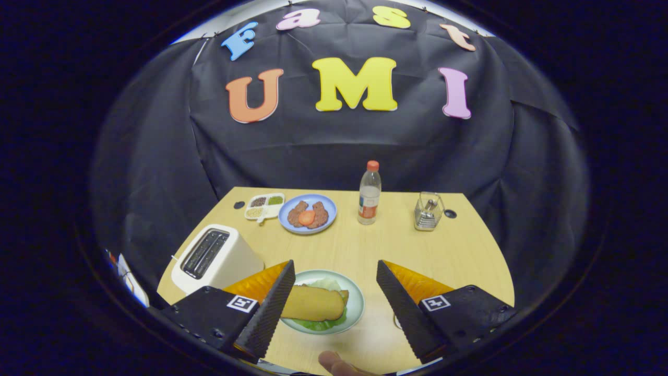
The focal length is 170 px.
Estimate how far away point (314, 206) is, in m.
0.603
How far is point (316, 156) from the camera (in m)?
0.767
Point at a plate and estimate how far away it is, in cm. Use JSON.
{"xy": [309, 199], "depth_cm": 64.4}
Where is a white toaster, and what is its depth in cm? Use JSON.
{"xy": [219, 260], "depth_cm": 22.9}
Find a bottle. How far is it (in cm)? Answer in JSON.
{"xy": [369, 184], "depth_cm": 45.5}
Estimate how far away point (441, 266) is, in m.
0.354
